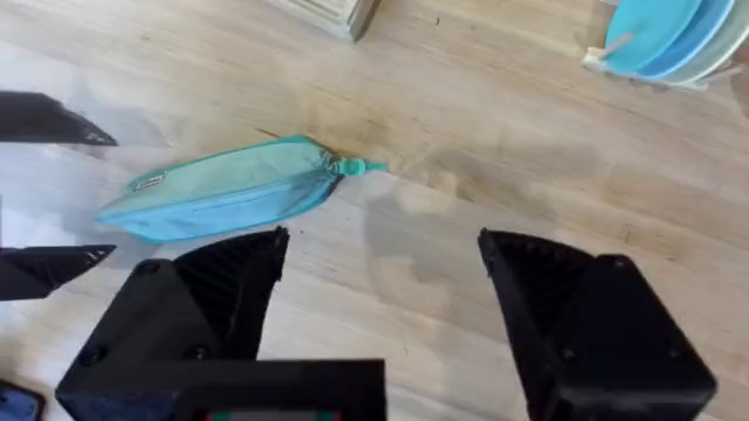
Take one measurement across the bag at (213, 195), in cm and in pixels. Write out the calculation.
Physical size ≈ 26.4 cm
Edge pixels: (102, 223), (361, 159)
Size in pixels = √((361 - 102)² + (223 - 159)²) = 267 px
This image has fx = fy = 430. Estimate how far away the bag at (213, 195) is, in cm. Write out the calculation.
Distance = focal length × physical size / size in pixels = 430 × 26.4 / 267 = 42.5 cm
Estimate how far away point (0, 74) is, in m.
0.49
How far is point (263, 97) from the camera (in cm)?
47.7
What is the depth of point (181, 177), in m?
0.43
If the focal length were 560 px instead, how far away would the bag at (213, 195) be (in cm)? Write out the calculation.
Distance = focal length × physical size / size in pixels = 560 × 26.4 / 267 = 55.4 cm
